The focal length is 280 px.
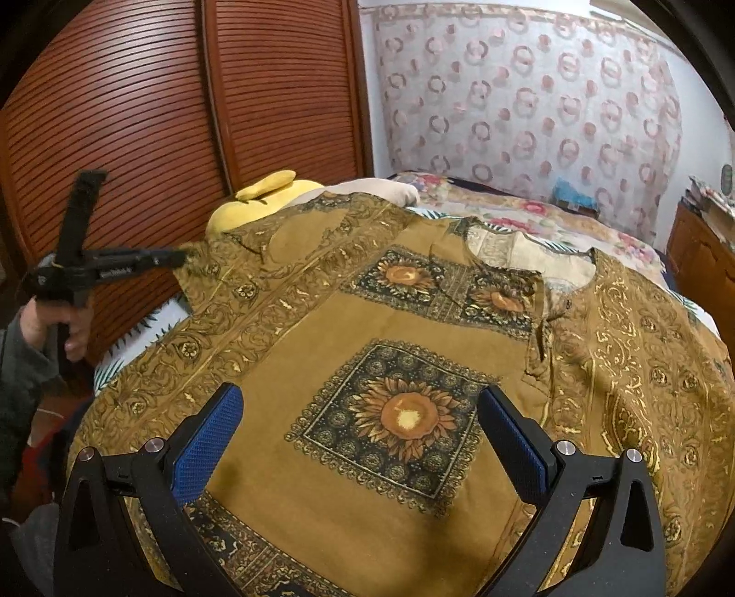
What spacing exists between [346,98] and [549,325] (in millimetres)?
1270

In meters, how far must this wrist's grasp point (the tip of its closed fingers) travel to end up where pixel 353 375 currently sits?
0.059

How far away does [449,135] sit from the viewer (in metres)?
1.716

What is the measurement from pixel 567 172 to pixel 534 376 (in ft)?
6.585

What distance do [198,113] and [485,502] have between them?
0.978m

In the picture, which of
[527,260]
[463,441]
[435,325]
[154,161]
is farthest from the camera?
[154,161]

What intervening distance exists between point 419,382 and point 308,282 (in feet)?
0.468

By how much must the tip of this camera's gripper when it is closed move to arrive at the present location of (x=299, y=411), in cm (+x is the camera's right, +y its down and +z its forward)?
(-3.9, 3.2, 4.0)

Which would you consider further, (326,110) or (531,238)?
(326,110)

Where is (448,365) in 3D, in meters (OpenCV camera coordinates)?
(0.060, 0.041, 0.183)

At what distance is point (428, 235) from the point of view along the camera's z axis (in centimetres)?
32.8

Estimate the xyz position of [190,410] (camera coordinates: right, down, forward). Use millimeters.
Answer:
(-124, 79, 171)

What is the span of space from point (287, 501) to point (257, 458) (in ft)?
0.110

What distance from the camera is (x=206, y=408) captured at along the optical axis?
8.3 centimetres

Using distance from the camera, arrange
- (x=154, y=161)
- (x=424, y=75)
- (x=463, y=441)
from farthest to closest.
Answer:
(x=424, y=75), (x=154, y=161), (x=463, y=441)

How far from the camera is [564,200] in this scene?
1.380m

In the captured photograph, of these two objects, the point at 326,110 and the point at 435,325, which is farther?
the point at 326,110

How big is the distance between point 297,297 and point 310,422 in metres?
0.123

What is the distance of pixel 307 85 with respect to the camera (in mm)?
832

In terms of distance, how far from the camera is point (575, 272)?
24.5 centimetres

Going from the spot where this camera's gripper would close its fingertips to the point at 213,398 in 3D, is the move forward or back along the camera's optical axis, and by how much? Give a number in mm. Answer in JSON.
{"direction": "back", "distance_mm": 41}

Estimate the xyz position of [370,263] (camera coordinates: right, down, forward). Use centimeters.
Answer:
(1.2, -4.1, 28.9)

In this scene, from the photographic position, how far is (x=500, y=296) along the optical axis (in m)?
0.227

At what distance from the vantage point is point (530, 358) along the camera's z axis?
0.170m

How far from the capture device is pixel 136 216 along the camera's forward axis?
55.9 cm

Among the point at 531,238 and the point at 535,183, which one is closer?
the point at 531,238

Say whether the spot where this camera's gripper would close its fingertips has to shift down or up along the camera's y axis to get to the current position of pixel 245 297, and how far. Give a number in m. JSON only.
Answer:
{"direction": "up", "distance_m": 0.043}
